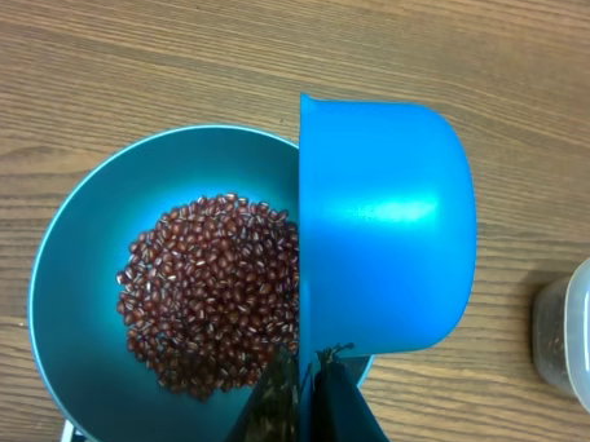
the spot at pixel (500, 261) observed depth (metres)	0.335
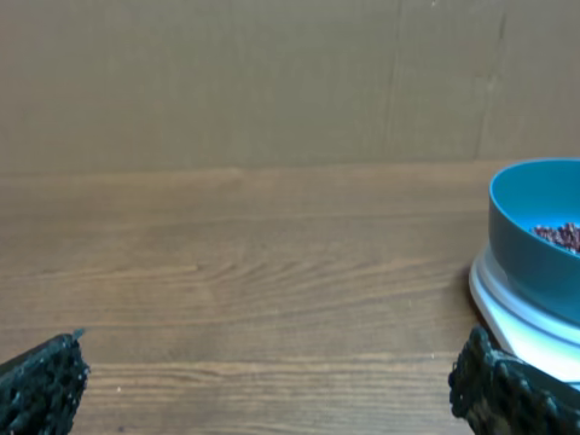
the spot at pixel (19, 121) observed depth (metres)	0.564
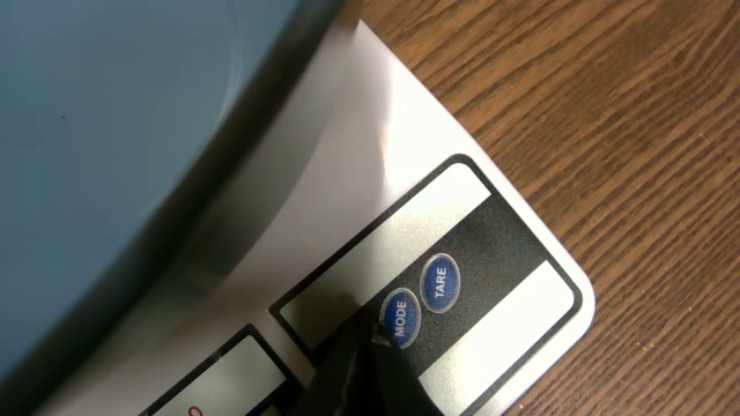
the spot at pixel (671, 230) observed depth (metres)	0.123
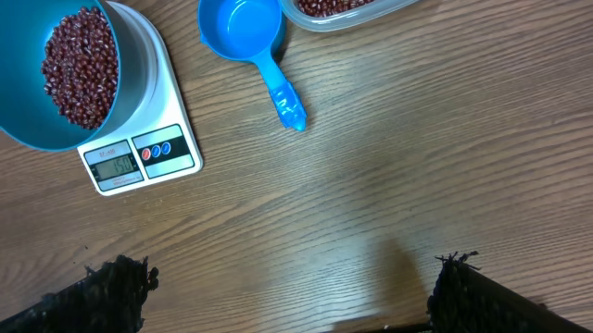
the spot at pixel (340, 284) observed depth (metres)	0.373
